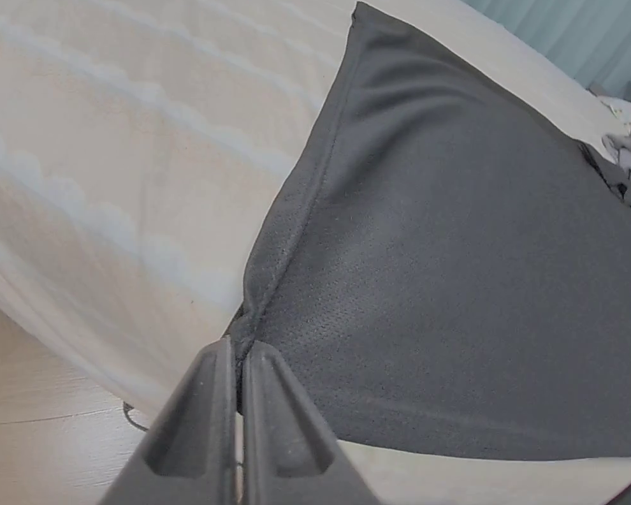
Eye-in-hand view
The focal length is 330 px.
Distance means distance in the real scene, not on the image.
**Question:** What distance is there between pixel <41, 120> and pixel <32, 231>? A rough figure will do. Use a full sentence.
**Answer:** The actual distance between pixel <41, 120> and pixel <32, 231> is close to 6 cm.

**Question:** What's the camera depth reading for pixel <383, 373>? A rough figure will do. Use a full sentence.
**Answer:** From the viewpoint of this photo, pixel <383, 373> is 14 cm away.

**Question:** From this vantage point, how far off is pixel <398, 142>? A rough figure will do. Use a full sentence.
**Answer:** Pixel <398, 142> sits 21 cm from the camera.

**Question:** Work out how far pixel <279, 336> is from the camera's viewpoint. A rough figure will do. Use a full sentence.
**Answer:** From the look of it, pixel <279, 336> is 13 cm from the camera.

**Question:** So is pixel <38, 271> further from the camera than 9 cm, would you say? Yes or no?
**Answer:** Yes

